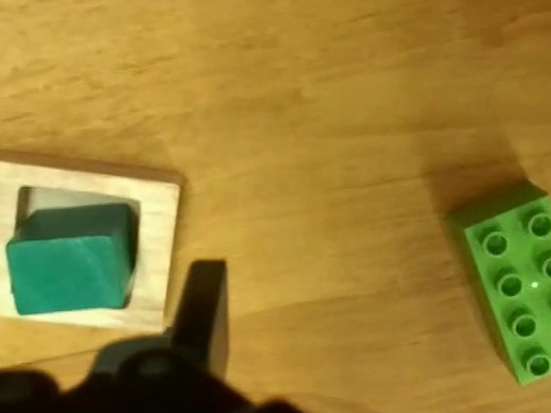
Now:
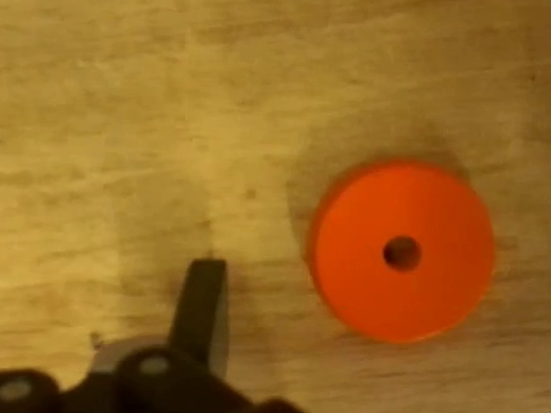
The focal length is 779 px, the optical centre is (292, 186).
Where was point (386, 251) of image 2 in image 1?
out of view
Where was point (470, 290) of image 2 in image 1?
out of view
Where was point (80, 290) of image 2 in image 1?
out of view
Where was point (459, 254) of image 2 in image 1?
out of view
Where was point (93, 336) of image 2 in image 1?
out of view
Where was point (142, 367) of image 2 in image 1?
on the gripper
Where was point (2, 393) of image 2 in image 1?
on the gripper
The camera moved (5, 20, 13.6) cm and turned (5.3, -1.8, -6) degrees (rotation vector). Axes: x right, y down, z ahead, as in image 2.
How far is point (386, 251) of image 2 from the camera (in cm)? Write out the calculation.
In image 1: out of view, so can't triangulate
Estimated depth ≈ 15.8 cm
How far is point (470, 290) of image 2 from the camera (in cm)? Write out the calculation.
In image 1: out of view, so can't triangulate
Estimated depth ≈ 15.4 cm
